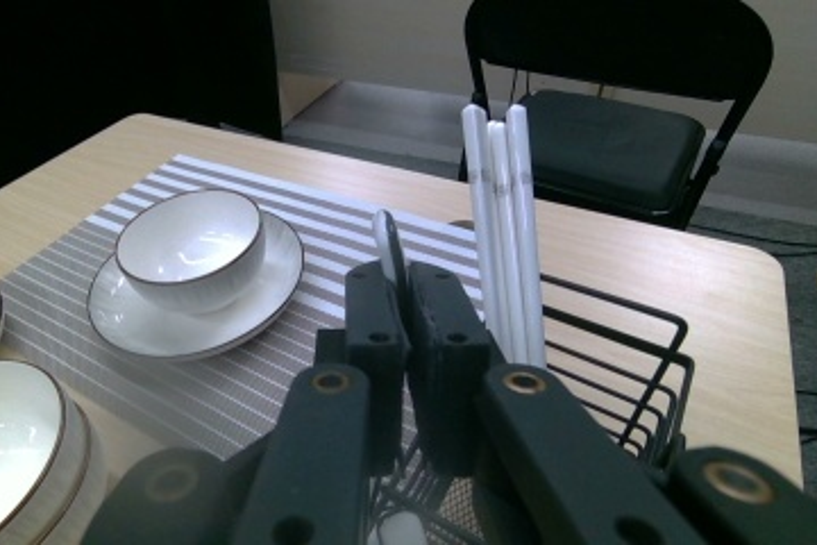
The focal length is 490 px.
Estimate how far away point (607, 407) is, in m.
0.33
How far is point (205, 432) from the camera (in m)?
0.34
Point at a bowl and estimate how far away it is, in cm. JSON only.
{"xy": [189, 255], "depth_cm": 39.5}
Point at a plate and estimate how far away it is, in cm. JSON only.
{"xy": [157, 334], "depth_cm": 39.6}
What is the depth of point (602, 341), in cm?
36.7
